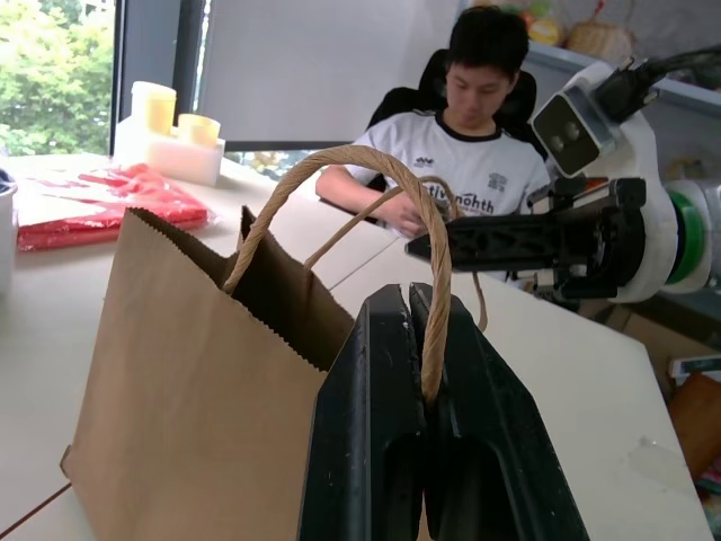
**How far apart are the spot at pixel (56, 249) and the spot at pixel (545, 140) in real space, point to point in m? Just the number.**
0.433

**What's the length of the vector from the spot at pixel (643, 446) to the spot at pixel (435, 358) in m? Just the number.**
0.474

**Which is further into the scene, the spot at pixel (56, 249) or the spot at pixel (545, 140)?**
spot at pixel (56, 249)

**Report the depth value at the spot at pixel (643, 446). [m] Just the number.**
0.425

